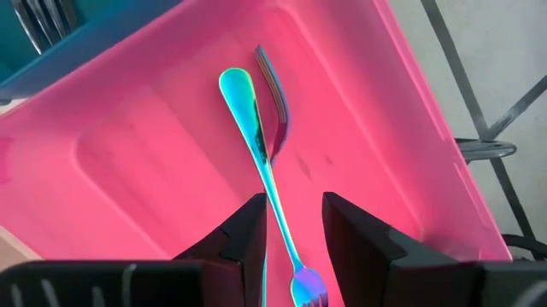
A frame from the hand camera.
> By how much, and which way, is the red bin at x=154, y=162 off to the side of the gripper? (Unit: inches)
To be in line with the red bin at x=154, y=162, the fingertips should slide 3.3 in to the left.
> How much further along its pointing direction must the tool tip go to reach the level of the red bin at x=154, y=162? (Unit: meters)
For the fingertips to be even with the red bin at x=154, y=162, the arm must advance 0.063 m.
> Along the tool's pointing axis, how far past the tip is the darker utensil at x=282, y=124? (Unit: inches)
The darker utensil at x=282, y=124 lies ahead of the gripper tips, along the gripper axis, by 3.4 in.
